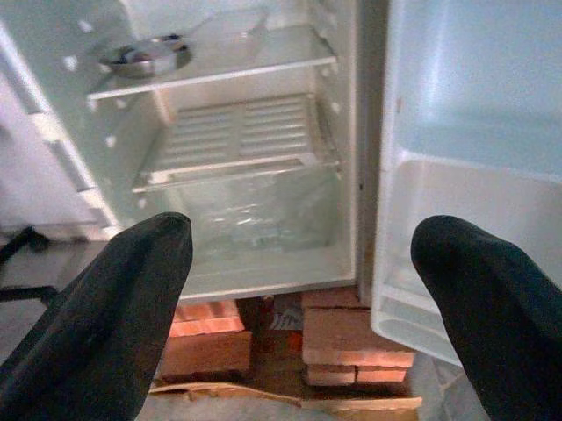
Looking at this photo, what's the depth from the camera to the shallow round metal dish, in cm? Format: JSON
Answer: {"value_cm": 49.5}
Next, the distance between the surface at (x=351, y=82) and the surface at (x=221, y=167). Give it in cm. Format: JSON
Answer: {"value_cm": 27.9}
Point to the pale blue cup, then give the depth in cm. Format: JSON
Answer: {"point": null, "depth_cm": null}
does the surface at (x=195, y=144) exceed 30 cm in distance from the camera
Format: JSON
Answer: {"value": true}
